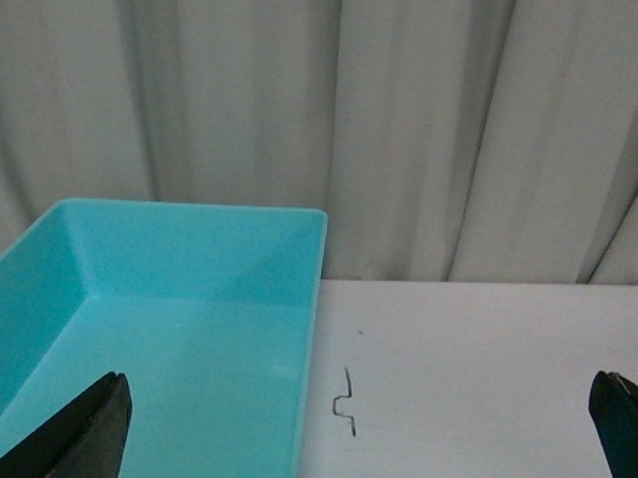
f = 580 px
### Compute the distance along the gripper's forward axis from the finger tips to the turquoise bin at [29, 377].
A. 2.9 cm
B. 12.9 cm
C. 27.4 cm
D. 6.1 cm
C

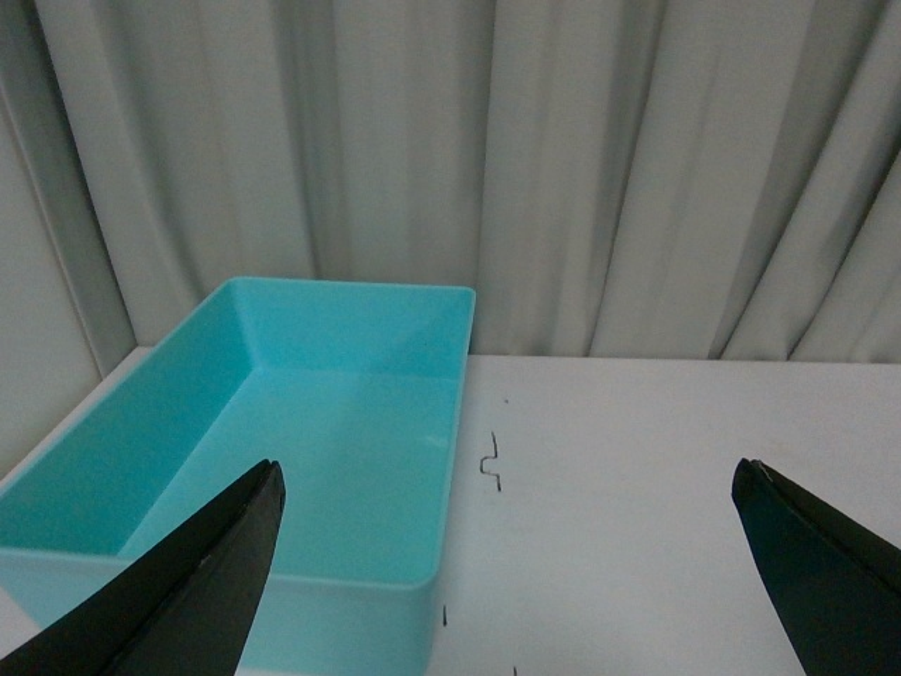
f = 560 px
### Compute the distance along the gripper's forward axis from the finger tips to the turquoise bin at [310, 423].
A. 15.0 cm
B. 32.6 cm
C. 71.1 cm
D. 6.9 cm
B

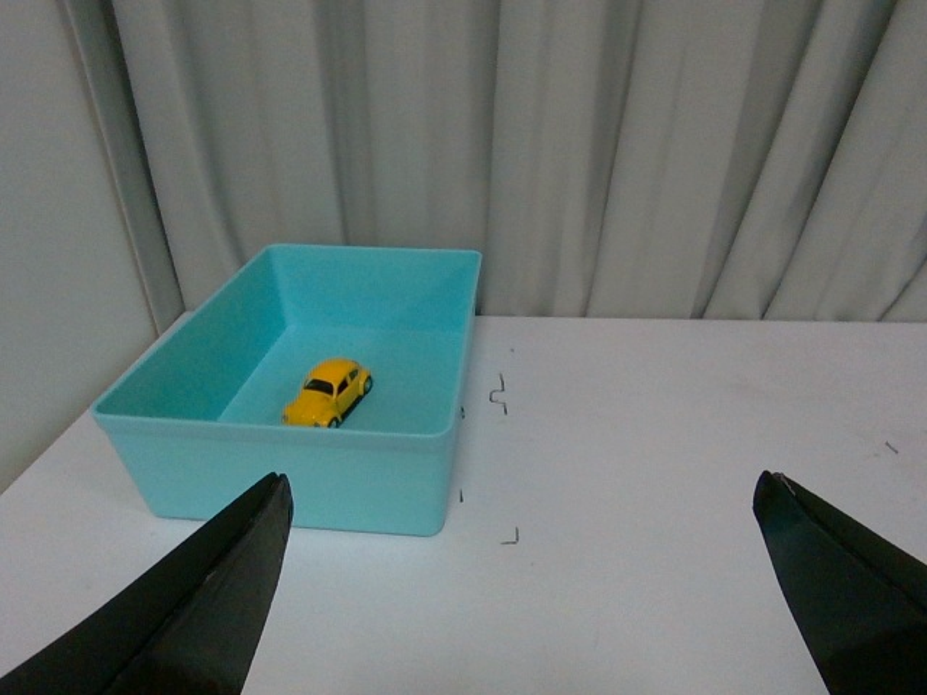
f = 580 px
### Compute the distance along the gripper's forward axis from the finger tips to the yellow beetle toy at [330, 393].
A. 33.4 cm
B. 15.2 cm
A

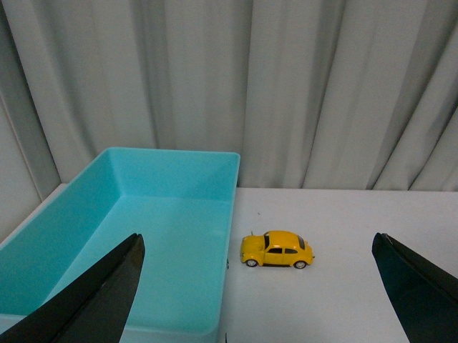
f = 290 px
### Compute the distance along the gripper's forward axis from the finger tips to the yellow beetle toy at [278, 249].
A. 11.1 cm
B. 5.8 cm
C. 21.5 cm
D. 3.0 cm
C

